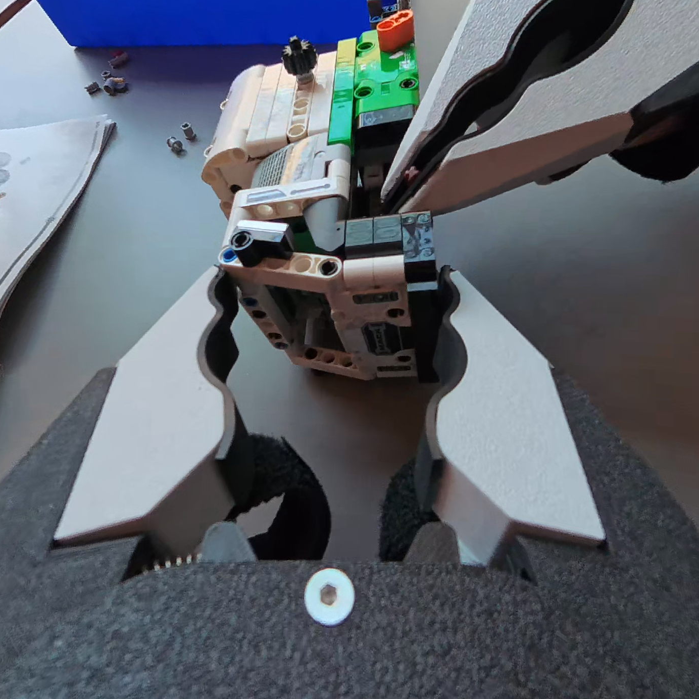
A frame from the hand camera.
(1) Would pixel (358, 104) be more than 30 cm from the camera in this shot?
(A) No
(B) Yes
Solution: A
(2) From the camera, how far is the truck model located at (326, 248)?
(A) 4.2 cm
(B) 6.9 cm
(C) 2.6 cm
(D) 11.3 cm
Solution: D
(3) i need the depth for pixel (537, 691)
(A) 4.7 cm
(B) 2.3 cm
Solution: A
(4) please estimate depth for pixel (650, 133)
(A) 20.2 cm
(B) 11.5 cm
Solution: B
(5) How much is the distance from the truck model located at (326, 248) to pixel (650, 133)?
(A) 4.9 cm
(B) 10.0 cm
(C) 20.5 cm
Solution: B
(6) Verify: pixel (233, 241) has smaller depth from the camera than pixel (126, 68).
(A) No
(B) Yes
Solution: B
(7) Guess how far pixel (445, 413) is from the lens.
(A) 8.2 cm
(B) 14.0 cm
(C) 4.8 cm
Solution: A
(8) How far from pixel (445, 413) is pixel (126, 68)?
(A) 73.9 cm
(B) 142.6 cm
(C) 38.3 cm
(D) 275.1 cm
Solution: C
